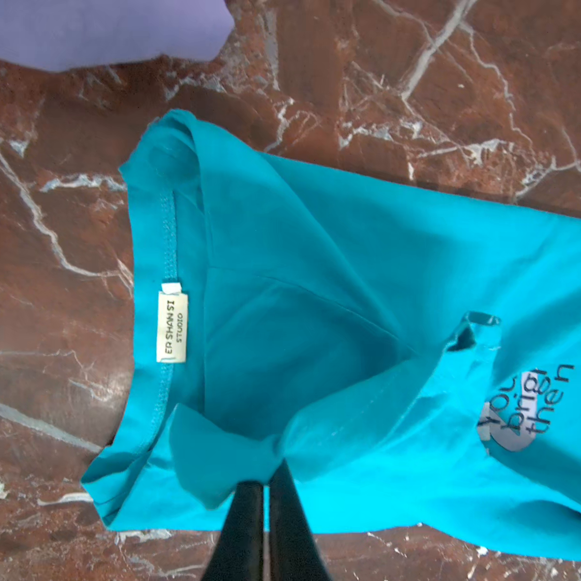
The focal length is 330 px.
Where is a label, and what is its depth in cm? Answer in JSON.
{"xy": [172, 327], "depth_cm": 18.0}
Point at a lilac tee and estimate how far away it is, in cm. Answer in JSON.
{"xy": [29, 30], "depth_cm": 10.2}
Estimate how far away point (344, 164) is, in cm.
17.4
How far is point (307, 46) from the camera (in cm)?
15.8
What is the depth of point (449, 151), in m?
0.18
